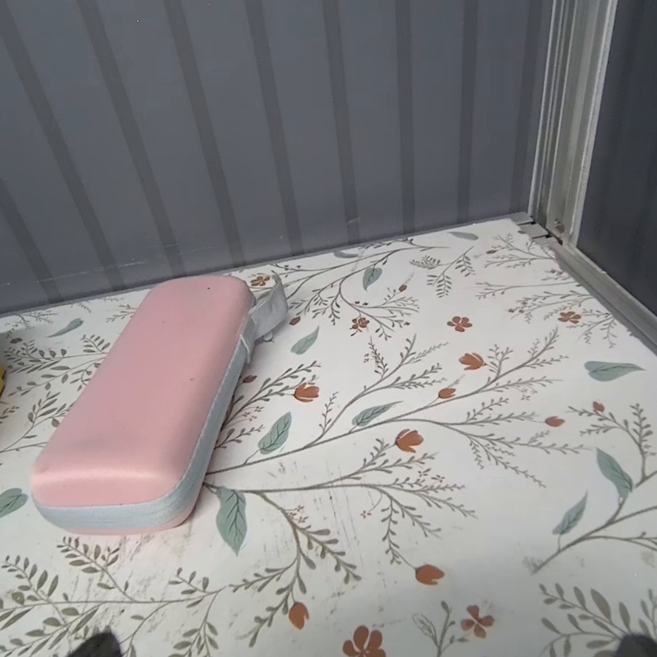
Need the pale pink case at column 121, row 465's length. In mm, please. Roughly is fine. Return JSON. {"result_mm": 171}
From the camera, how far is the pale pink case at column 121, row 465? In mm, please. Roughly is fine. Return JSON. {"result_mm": 225}
